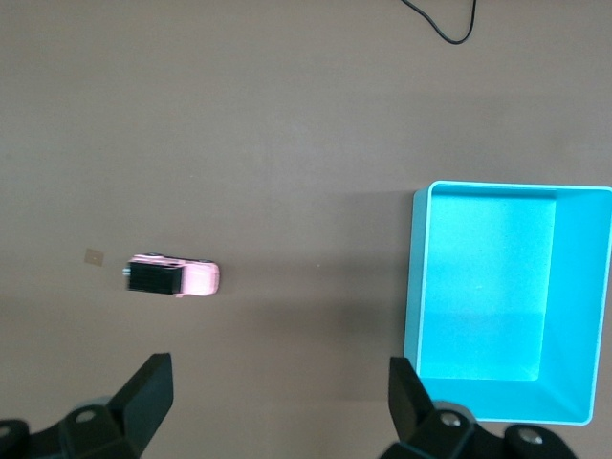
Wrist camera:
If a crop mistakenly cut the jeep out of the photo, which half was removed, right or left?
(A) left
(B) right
(A)
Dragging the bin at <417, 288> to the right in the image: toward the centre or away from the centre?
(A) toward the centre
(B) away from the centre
(B)
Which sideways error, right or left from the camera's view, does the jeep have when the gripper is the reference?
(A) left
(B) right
(A)
